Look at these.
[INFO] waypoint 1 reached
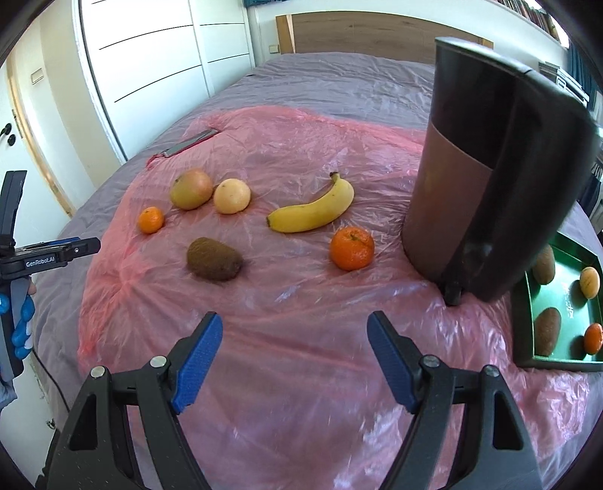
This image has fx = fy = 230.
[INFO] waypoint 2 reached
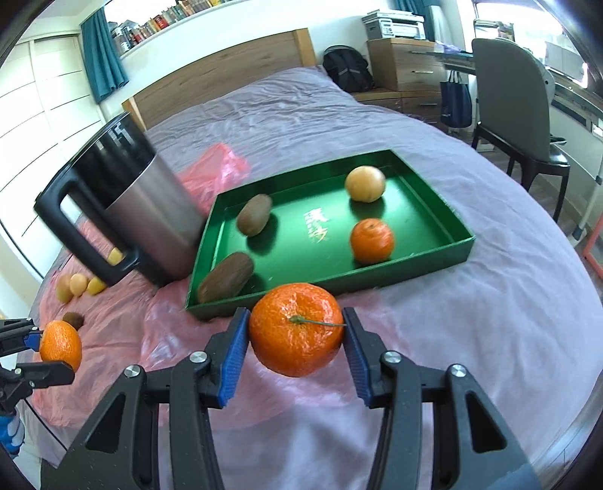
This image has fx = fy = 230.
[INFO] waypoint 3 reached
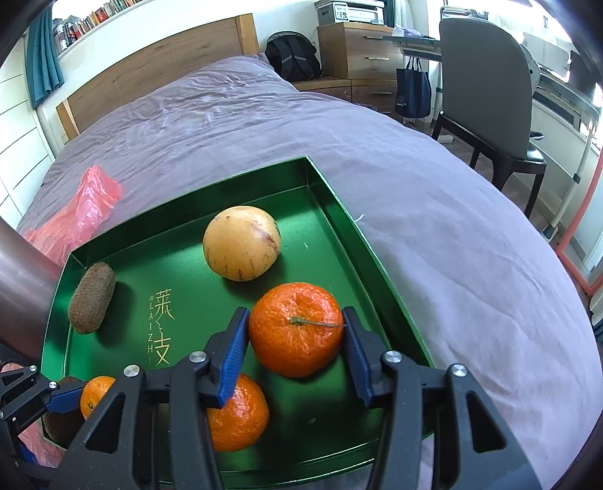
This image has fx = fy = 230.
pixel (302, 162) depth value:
199 mm.
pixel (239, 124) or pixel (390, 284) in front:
Pixel (390, 284).
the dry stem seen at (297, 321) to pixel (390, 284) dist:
50 mm.
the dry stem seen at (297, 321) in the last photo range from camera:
99 mm.
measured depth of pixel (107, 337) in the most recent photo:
139 mm.
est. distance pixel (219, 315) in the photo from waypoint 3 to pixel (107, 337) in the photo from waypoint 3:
113 mm.
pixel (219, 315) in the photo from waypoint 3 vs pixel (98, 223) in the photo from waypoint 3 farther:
Pixel (98, 223) in the photo from waypoint 3.
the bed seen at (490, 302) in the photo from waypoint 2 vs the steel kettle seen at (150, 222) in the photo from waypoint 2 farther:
The steel kettle.
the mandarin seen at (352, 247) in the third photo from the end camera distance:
231 mm.
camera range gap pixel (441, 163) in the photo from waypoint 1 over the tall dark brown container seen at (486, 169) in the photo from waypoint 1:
41 mm.
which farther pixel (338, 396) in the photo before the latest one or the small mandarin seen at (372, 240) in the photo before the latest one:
The small mandarin seen at (372, 240) in the photo before the latest one.
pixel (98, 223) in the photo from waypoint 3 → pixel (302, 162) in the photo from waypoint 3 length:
262 mm.
